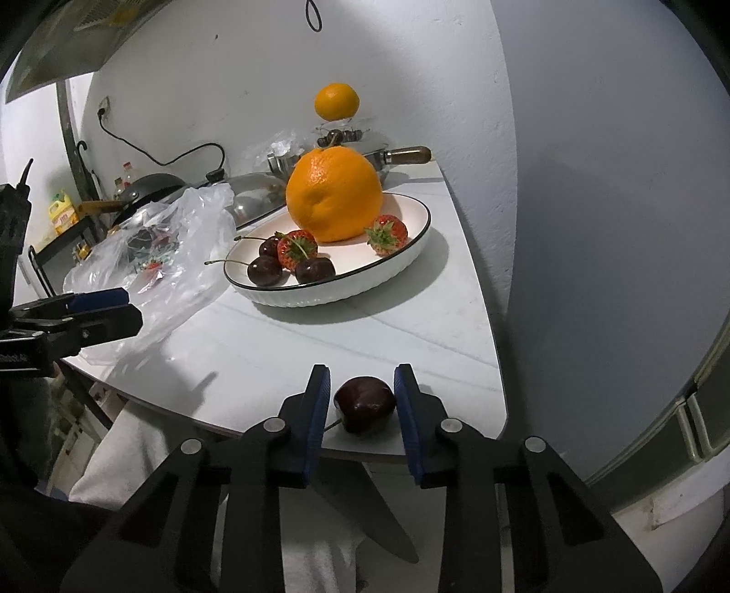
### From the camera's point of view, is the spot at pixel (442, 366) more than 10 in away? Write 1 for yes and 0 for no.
0

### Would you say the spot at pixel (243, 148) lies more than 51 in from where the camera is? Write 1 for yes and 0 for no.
0

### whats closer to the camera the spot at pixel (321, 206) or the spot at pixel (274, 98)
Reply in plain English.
The spot at pixel (321, 206), I think.

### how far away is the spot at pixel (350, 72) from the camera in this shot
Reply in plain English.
Depth: 20.9 in.

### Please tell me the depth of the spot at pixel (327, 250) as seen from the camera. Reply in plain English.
The spot at pixel (327, 250) sits about 10.1 in away.

